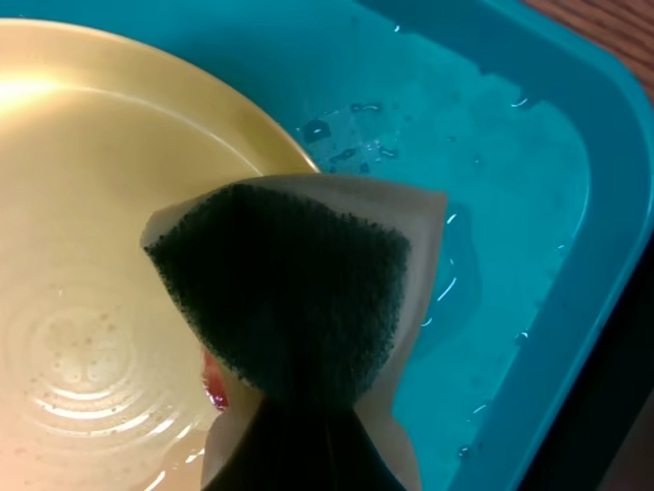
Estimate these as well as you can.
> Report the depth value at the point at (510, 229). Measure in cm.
15.7
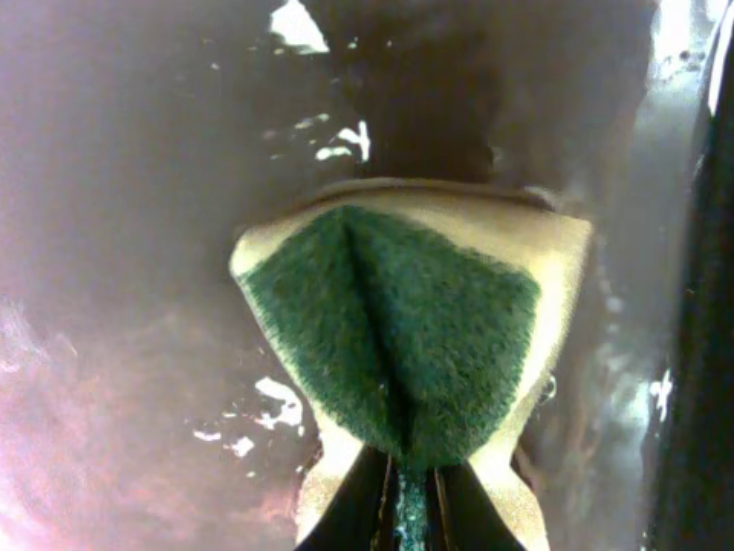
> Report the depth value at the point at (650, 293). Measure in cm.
9.2
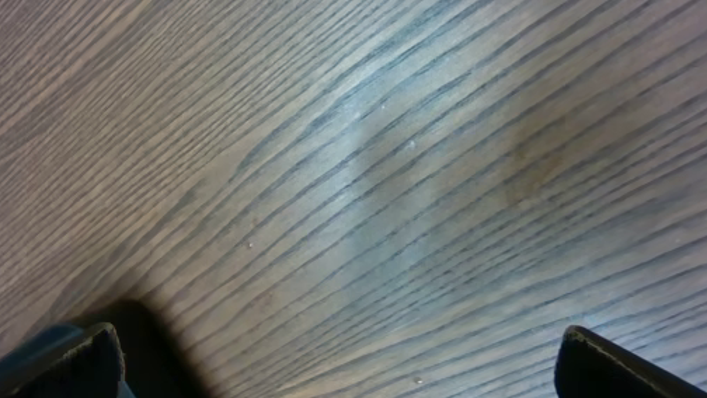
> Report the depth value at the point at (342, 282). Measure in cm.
22.8
